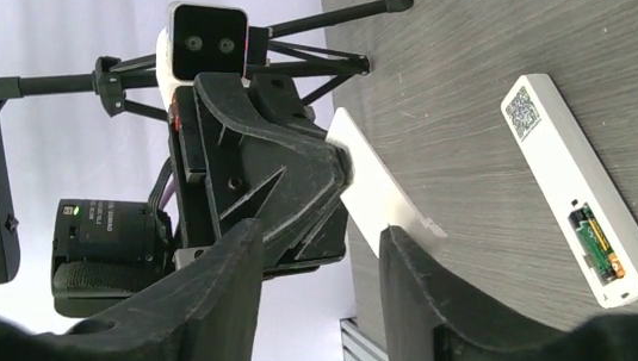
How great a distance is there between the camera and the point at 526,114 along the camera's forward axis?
1.081ft

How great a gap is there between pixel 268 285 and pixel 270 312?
0.148ft

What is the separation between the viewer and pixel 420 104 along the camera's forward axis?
0.514 metres

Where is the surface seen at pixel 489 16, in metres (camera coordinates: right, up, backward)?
(0.131, 0.126, -0.389)

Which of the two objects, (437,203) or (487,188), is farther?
(437,203)

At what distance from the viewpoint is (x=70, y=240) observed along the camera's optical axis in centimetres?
28.0

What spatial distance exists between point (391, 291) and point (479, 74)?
33.6cm

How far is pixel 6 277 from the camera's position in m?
0.561

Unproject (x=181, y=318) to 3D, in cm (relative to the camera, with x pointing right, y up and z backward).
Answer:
(-2.1, -2.1, -7.8)

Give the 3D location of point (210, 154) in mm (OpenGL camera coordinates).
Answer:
(-50, 12, -240)

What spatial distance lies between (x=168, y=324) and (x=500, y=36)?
365 millimetres

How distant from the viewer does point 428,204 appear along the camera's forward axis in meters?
0.519

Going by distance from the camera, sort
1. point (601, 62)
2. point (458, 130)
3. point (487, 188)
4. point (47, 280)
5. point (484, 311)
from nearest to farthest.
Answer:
point (484, 311) < point (601, 62) < point (487, 188) < point (458, 130) < point (47, 280)

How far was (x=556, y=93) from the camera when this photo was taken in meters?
0.324

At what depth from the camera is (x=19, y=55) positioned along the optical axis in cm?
73.9

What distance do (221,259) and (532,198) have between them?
0.307 metres

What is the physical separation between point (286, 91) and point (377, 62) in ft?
1.185

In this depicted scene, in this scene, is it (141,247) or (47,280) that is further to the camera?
(47,280)

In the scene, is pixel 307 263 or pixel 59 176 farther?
pixel 59 176

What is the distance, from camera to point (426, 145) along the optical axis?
0.512 meters

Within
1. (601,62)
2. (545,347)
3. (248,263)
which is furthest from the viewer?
(601,62)

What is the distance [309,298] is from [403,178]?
1.227 ft

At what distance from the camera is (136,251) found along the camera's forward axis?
291mm
